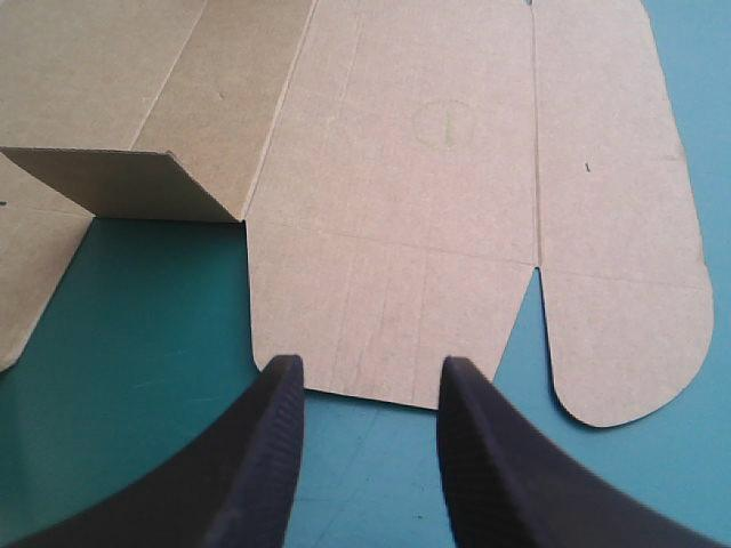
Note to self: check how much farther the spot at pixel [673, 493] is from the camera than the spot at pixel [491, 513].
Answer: 194 millimeters.
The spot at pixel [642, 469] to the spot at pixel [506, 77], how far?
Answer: 296 millimeters.
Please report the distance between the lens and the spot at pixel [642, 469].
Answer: 280 millimeters.
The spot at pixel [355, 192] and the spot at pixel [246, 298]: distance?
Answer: 103 millimeters.
